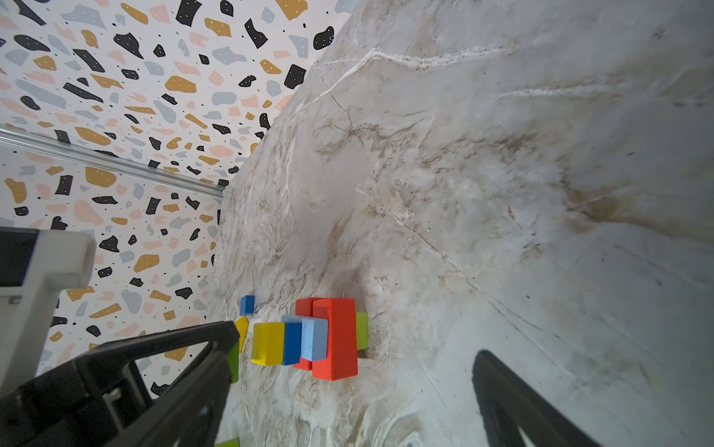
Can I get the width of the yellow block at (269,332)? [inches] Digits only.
1.0
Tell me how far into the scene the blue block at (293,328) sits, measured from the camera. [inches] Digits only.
8.3
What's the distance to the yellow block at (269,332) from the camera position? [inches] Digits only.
7.8
